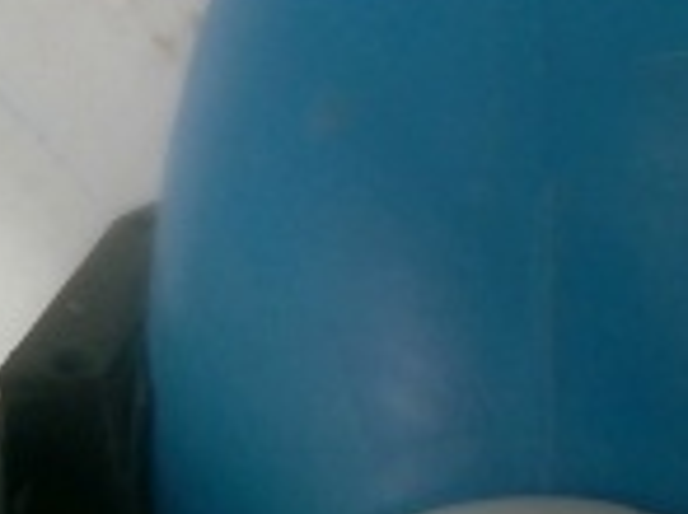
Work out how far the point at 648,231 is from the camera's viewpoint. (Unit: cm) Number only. 6.7
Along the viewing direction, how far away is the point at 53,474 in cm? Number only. 7.6
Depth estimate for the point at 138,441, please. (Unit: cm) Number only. 7.8
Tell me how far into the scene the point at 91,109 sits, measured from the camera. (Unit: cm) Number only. 23.3
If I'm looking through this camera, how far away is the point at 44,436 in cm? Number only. 7.5
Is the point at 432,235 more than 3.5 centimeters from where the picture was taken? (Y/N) Y
